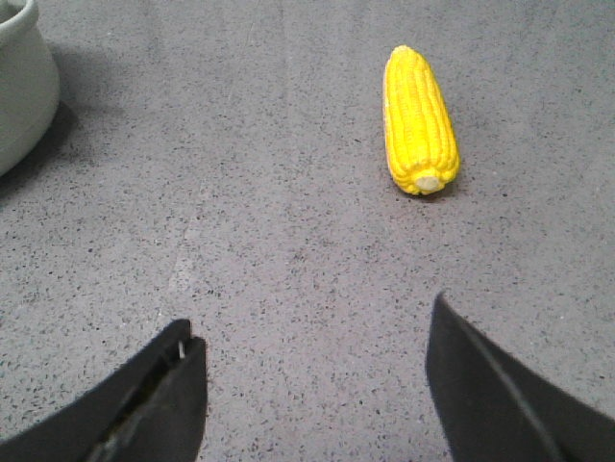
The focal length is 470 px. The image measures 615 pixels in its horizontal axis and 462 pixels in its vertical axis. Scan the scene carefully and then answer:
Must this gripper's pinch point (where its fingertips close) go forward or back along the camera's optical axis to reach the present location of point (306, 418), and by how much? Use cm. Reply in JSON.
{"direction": "forward", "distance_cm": 14.3}

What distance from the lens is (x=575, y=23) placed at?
551 mm

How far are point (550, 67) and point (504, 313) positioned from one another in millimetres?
310

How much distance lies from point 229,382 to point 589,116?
39.2 centimetres

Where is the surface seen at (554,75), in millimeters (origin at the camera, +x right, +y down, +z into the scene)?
(251, -144, 479)

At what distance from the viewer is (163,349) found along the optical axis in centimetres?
9.5

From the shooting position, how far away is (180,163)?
15.47 inches

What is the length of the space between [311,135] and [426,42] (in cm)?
20.2

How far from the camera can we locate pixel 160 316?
0.983 ft

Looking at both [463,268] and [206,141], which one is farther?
[206,141]

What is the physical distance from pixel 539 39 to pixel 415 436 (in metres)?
0.46

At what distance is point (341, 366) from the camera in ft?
0.91

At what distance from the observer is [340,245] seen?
1.105ft

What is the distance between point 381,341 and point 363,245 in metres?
0.07

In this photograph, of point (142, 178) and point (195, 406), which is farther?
point (142, 178)

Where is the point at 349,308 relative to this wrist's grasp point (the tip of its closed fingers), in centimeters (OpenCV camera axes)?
(2.6, 2.5, 18.7)

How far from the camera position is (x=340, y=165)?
0.39 metres

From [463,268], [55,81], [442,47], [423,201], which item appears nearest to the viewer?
[463,268]

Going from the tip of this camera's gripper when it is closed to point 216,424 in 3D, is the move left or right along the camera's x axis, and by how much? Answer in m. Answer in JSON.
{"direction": "left", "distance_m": 0.050}

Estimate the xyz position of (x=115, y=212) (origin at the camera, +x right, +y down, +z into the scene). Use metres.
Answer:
(-0.141, -0.006, 0.356)

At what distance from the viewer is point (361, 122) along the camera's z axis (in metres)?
0.43

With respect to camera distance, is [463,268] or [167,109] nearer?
[463,268]

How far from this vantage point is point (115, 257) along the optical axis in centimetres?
32.9

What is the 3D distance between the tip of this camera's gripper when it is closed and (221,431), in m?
0.17

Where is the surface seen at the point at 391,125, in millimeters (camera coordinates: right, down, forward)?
(68, -74, 372)

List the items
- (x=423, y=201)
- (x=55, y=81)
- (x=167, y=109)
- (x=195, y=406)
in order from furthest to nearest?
(x=167, y=109)
(x=55, y=81)
(x=423, y=201)
(x=195, y=406)

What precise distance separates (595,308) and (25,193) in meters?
0.41
